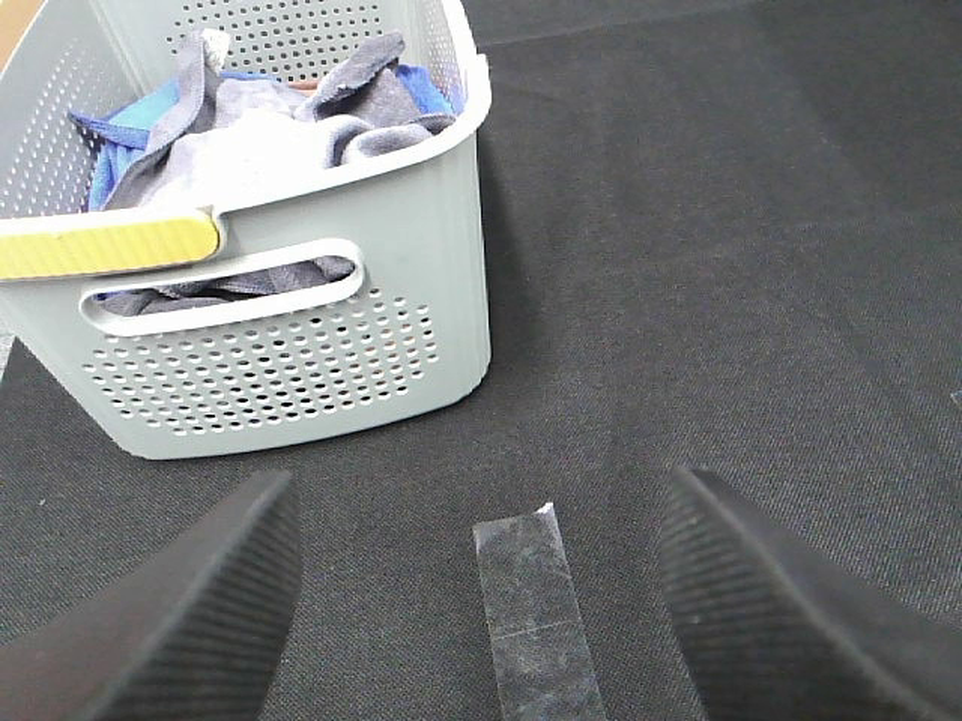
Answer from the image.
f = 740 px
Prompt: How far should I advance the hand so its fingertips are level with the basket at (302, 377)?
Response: Still 24.4 centimeters.

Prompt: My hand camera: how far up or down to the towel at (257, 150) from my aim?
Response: About 1.6 centimeters up.

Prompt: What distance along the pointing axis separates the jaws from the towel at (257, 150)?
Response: That'd be 33.6 centimeters.

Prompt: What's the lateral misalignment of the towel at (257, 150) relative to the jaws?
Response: Roughly 12.2 centimeters left for the towel at (257, 150).

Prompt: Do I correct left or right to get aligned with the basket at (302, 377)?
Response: left

